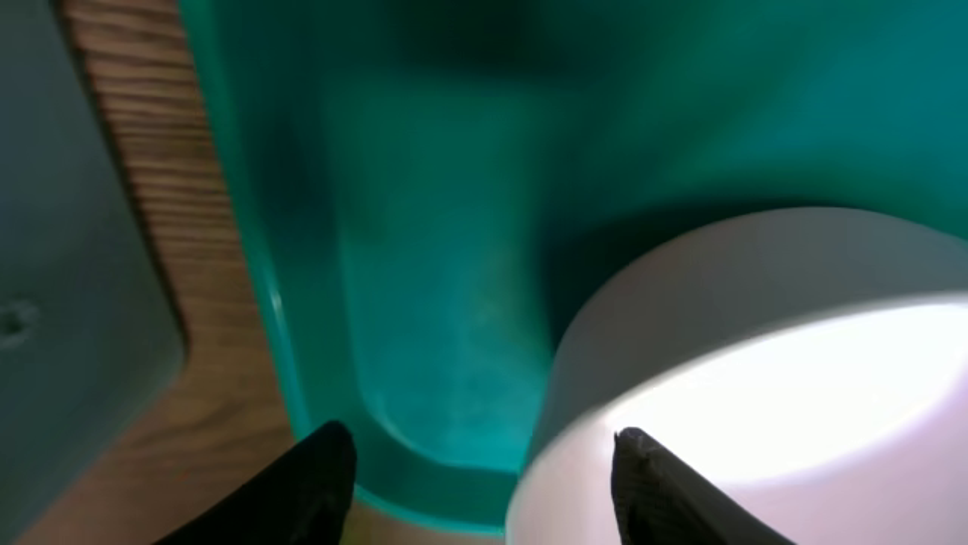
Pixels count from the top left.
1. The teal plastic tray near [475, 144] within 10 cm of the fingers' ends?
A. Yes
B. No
A
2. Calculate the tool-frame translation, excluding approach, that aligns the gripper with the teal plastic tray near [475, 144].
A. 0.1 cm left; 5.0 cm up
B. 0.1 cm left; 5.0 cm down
A
